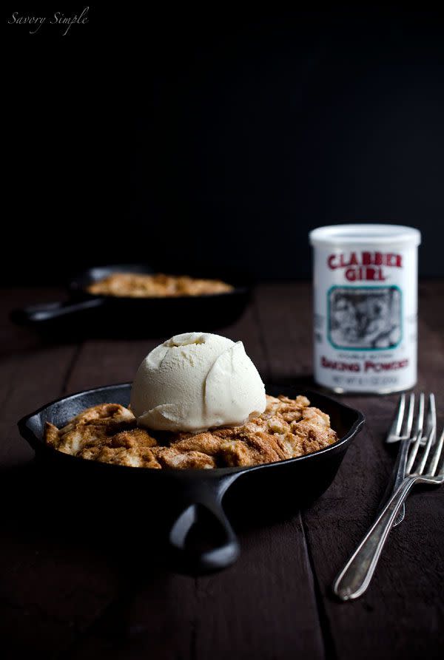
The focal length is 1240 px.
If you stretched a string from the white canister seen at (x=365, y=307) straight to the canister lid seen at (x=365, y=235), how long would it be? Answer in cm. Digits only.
6.2
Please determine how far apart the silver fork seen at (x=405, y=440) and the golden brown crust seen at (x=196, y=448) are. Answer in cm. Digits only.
15.1
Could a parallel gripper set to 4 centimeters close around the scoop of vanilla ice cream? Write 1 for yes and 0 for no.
0
